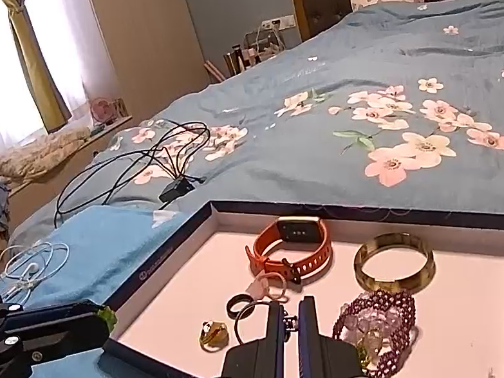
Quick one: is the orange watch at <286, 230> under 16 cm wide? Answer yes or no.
yes
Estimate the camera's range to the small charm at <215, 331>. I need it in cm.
around 27.4 cm
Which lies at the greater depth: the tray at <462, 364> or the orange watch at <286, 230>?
the orange watch
